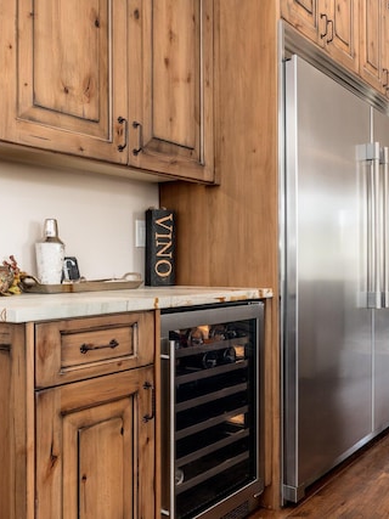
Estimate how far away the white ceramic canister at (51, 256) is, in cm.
190.5
